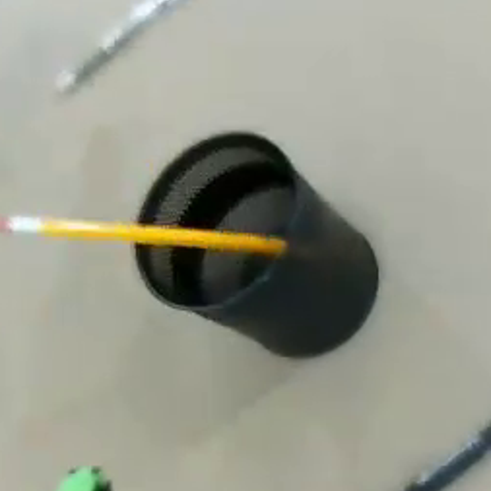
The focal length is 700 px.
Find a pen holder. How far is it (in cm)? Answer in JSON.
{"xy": [303, 299], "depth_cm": 30.8}
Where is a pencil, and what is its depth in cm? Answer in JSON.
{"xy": [148, 235], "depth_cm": 30.2}
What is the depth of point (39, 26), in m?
0.55
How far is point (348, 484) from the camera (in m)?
0.34
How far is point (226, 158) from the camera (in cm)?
31.2
